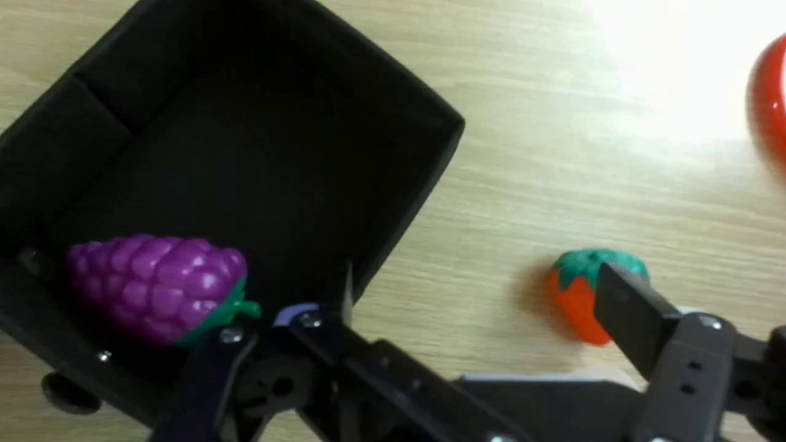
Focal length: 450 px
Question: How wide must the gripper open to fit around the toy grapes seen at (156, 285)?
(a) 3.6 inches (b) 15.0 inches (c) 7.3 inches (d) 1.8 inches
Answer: d

